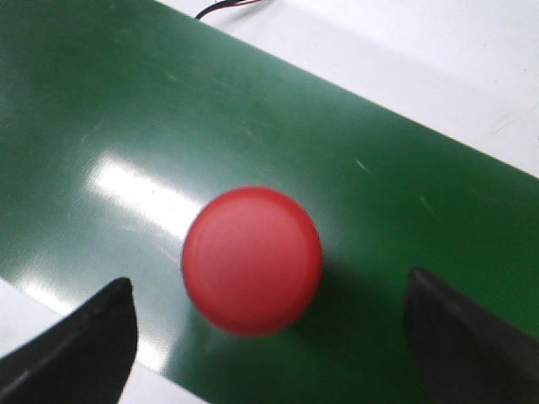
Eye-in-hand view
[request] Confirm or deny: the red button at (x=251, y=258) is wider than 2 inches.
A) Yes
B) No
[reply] B
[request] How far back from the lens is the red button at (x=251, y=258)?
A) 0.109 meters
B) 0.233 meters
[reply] A
